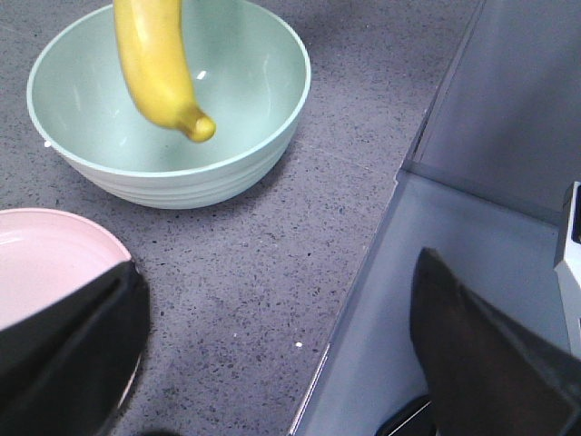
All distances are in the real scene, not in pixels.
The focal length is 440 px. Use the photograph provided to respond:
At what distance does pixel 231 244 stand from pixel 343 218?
0.302 feet

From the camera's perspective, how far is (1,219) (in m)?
0.327

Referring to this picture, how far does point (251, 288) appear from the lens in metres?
0.325

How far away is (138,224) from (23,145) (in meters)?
0.143

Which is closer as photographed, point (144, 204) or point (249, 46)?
point (144, 204)

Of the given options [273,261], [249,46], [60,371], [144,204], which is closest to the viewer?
[60,371]

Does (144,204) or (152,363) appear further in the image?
(144,204)

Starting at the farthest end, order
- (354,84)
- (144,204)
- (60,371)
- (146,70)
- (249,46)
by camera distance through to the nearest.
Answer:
1. (354,84)
2. (249,46)
3. (144,204)
4. (146,70)
5. (60,371)

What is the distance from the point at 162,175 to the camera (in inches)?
10.51

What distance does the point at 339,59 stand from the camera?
1.566ft

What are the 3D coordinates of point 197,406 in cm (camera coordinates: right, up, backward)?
(-5.8, -13.0, -27.9)

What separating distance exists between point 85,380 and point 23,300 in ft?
0.909

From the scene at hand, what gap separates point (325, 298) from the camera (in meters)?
0.322

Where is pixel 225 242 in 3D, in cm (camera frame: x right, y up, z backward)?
(-5.1, -3.4, -34.7)

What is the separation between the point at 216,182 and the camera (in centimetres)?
28.7

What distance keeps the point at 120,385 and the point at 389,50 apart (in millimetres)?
464

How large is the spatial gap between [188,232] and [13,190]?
0.154m

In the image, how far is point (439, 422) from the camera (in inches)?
3.83

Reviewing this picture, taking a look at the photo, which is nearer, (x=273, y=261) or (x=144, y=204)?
(x=144, y=204)

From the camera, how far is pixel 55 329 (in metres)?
0.076

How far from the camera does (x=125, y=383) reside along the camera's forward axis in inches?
3.85

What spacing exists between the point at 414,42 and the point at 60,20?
398 mm

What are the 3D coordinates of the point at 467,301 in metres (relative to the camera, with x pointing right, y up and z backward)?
(0.035, -0.021, -0.090)
